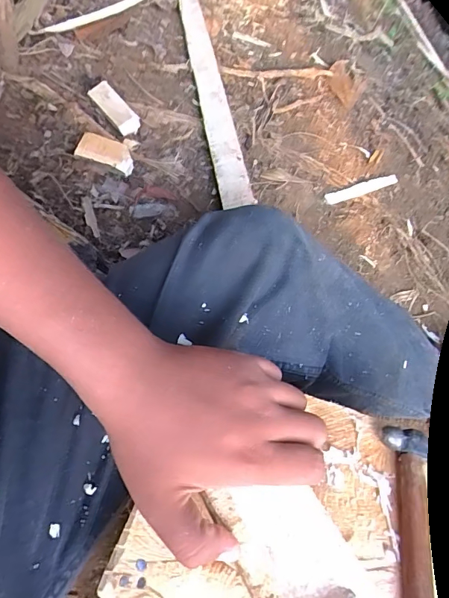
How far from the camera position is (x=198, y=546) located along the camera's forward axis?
0.224 metres

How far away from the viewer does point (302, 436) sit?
0.900 feet

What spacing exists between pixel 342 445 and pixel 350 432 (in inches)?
0.56

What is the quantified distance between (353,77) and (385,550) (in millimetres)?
1104

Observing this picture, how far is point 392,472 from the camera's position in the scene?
0.346 meters

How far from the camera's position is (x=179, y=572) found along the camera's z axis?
0.274 metres

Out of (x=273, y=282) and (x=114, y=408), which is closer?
(x=114, y=408)

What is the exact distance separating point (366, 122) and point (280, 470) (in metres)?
0.936

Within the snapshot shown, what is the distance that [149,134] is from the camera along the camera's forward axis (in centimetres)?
77.4

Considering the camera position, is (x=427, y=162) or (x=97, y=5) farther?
(x=427, y=162)

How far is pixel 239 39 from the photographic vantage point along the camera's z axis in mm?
1039

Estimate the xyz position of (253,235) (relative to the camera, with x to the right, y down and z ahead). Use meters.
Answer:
(0.028, -0.061, 0.417)

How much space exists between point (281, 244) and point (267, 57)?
0.804 meters

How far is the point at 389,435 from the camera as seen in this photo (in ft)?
1.150

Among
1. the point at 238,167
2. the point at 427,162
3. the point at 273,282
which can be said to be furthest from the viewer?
the point at 427,162

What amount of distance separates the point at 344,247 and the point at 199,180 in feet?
0.900

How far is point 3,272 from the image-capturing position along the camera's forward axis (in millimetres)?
242

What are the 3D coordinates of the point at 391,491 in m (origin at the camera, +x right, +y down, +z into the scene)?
(0.131, 0.150, 0.336)

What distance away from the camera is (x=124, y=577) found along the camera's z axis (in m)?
0.267

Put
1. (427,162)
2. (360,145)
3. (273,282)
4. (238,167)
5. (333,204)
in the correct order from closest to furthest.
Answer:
(273,282) < (238,167) < (333,204) < (360,145) < (427,162)

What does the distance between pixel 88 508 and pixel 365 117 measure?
99.7cm

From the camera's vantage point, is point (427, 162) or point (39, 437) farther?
point (427, 162)

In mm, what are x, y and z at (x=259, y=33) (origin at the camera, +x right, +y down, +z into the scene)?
(88, -670, 1090)
